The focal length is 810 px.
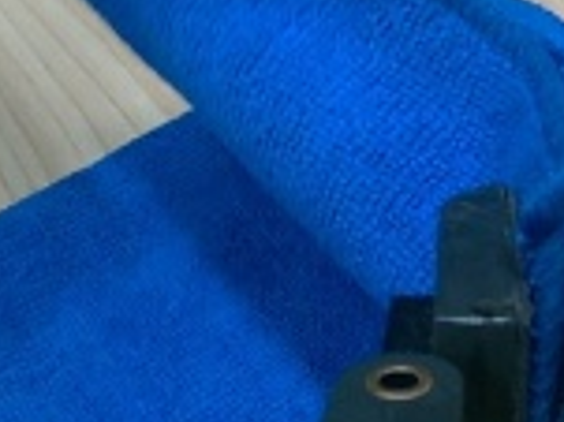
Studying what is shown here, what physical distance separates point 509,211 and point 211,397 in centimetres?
10.3

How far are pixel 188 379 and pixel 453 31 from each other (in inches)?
3.90

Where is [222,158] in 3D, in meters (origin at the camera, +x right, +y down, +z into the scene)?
(-0.014, -0.014, 0.219)

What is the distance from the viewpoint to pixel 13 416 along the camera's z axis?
0.19 metres

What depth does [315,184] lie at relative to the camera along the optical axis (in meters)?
0.14

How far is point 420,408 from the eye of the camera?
0.06 m

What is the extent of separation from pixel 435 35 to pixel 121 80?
0.495 ft

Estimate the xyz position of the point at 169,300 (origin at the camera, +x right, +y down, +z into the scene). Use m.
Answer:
(-0.024, 0.020, 0.195)

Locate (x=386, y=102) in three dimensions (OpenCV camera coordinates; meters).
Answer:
(0.016, -0.017, 0.125)

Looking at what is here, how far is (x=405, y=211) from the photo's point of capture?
119 mm

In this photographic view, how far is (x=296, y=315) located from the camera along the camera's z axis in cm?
18.3

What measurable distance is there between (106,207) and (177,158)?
0.02m

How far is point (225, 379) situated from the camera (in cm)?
17.9

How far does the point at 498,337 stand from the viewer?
70 mm

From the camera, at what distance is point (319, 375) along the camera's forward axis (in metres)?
0.17

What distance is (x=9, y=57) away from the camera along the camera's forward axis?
27.4 cm
